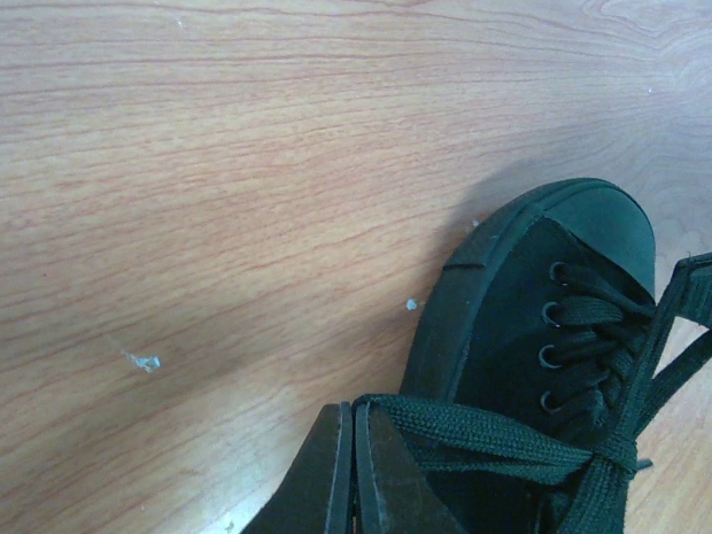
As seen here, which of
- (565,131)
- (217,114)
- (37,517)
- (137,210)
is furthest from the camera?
(565,131)

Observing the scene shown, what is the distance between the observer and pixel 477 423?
104mm

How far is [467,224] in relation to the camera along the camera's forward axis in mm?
202

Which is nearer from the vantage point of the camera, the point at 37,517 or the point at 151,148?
the point at 37,517

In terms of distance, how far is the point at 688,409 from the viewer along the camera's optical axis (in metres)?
0.26

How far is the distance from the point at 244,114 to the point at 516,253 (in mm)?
111

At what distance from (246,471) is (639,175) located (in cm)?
30.0

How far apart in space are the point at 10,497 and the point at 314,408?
0.08 m

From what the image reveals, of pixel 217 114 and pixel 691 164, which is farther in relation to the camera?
pixel 691 164

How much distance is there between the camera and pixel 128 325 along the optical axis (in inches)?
4.86

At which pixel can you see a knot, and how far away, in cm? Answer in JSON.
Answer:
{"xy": [616, 453], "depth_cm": 12.6}

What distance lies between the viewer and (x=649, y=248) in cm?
19.1

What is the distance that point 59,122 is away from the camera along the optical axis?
0.13 m

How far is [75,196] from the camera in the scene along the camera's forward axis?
0.407 feet

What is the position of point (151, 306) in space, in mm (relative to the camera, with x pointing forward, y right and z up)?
(128, -59, -11)

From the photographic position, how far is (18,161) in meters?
0.12

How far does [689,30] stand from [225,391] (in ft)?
1.65

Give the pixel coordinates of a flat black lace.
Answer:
(482, 435)

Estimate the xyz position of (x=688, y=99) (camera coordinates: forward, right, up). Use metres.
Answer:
(0.369, 0.273, 0.138)
